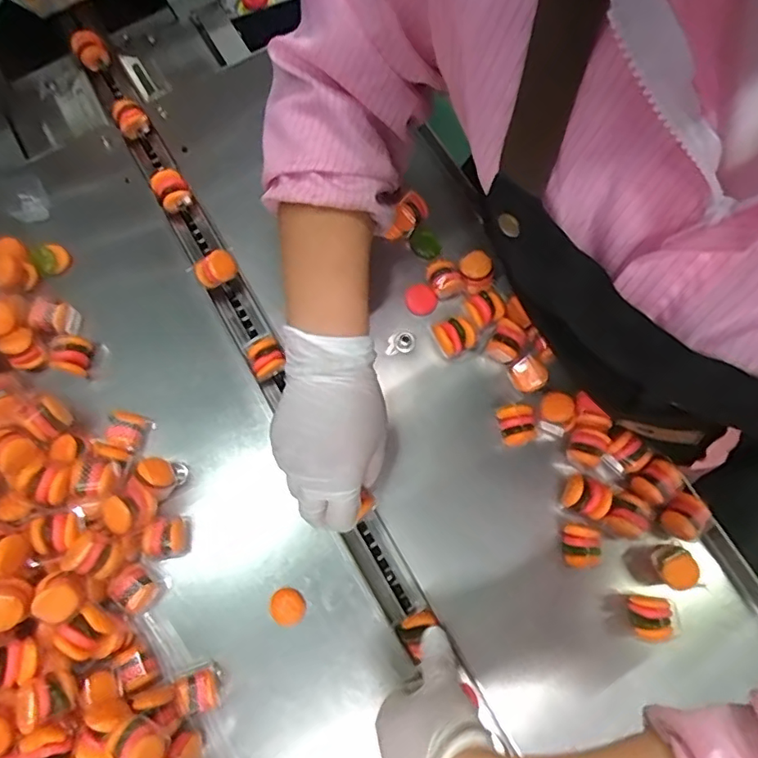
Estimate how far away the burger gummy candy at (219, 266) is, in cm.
49.9
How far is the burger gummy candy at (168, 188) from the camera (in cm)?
54.2
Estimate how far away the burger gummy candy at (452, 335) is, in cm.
47.9
